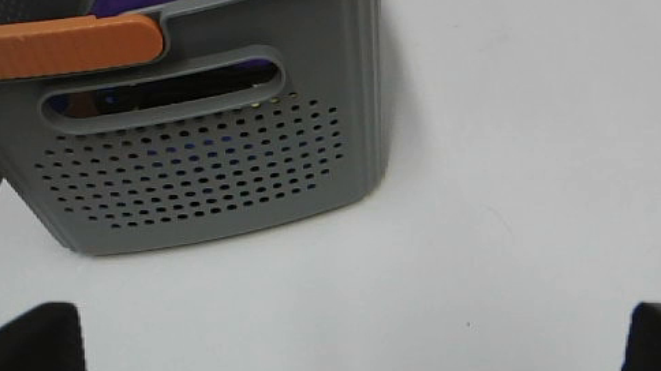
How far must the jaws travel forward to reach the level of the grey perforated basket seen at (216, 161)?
Around 0.26 metres
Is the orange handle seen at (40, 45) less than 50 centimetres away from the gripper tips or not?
Yes
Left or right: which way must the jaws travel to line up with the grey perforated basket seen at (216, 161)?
Left
